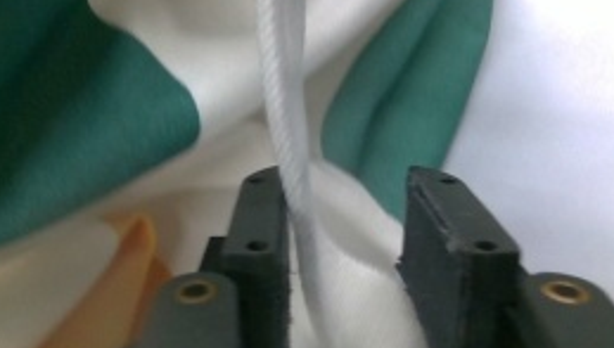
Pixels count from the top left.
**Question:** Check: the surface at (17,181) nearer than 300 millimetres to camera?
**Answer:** yes

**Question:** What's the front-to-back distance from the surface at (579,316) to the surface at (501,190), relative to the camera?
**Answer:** ~109 millimetres

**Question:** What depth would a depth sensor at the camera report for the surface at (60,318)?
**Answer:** ~134 millimetres

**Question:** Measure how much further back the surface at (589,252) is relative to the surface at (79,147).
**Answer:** ~29 millimetres

